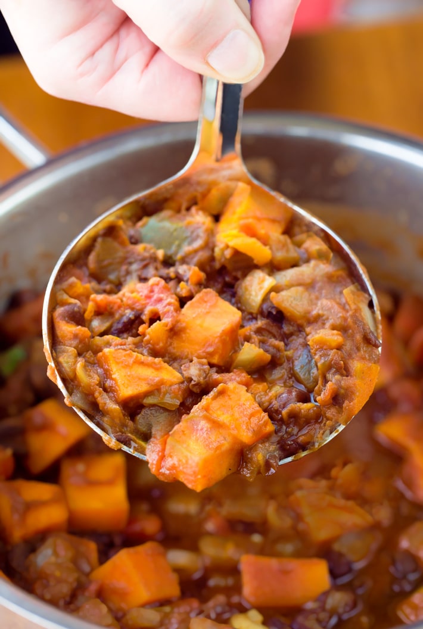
What distance is there between the orange sweet potato chunk at pixel (210,438) and the metal ladle at pixel (203,153)? Roughly is fine.
Answer: 4 inches
Depth estimate for the ladle handle at pixel (219,121), please. Roughly is fine.
Answer: 12 inches
In three-dimensional space, how far apart are the ladle handle at pixel (219,121) and pixel (39,515)? Roughly is fine.
Answer: 5 inches
Given the metal ladle and pixel (413,491), return the one farther from the camera.
Answer: pixel (413,491)
